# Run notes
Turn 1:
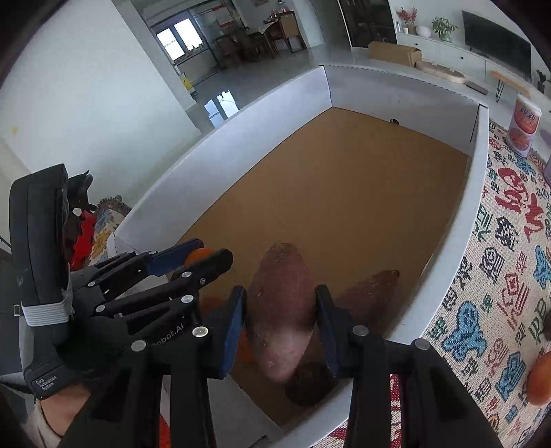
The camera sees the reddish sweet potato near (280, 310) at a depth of 10.0cm.
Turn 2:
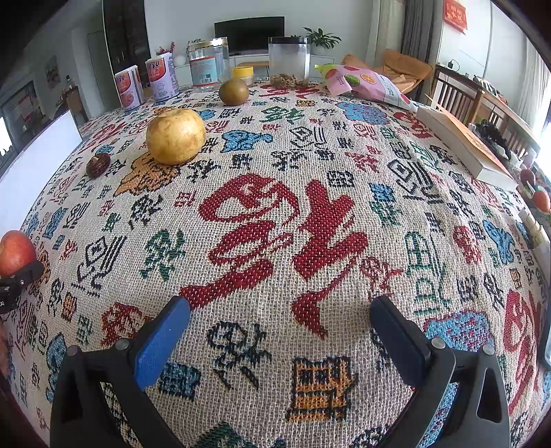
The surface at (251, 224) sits 14.1cm from the camera.
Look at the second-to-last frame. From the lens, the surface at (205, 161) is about 25.9cm away.
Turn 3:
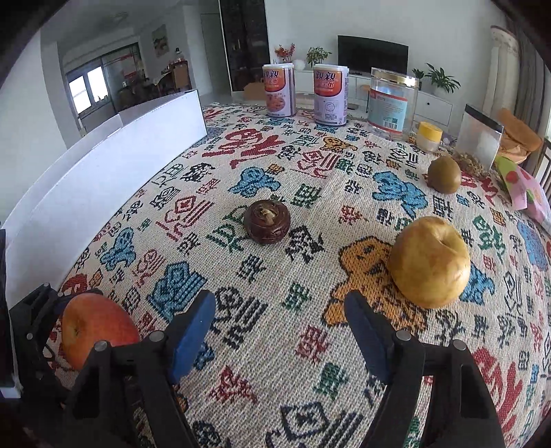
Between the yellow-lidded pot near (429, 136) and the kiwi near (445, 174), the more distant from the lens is the yellow-lidded pot.
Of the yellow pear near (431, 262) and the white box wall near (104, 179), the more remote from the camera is the white box wall.
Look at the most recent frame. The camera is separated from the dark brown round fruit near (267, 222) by 16.7cm.
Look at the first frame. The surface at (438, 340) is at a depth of 13.8cm.
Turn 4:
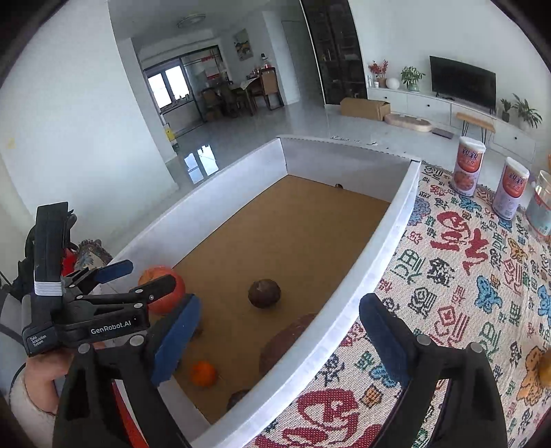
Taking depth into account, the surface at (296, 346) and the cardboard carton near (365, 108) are 279.4cm apart.
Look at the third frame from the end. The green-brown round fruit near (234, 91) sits 26.0cm from the camera.
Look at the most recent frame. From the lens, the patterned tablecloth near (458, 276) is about 21.5cm away.
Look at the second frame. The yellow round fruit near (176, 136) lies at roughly 15.7cm from the camera.
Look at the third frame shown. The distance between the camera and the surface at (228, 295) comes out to 15.0cm.
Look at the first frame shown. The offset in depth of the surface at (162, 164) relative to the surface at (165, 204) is 137.6cm.
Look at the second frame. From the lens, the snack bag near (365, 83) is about 28.7cm away.
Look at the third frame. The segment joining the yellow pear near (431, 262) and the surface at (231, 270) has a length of 14.3cm.
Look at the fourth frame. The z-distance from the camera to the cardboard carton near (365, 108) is 210.8cm.
